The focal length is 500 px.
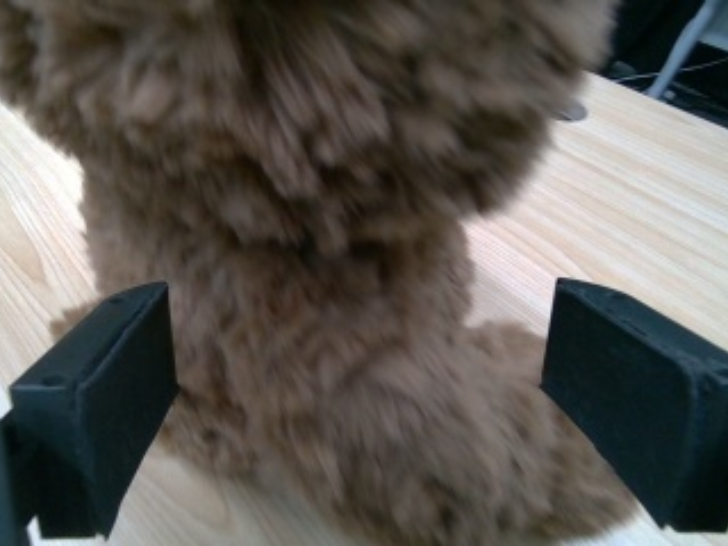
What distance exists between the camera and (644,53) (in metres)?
1.88

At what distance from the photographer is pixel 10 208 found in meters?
0.27

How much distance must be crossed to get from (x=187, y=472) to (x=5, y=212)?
0.647ft

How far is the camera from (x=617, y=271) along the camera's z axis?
0.984ft

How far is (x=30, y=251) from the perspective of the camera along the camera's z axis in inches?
9.87

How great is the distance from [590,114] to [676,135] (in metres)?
0.07

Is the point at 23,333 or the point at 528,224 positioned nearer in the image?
the point at 23,333

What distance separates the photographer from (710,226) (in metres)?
0.34

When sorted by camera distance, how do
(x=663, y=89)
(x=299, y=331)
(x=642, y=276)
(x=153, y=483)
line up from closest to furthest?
(x=299, y=331) < (x=153, y=483) < (x=642, y=276) < (x=663, y=89)

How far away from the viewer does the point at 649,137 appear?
409 millimetres

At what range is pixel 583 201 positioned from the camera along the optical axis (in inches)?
13.45

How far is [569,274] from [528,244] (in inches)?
1.12

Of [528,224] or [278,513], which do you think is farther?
[528,224]

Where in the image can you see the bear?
(292, 183)

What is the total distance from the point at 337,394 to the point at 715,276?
27.3 centimetres

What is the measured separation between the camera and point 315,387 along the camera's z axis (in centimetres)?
14.0

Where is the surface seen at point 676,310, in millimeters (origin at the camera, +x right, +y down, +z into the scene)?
(170, 20, 285)

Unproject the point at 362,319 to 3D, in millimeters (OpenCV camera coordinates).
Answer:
(-1, 13, 140)
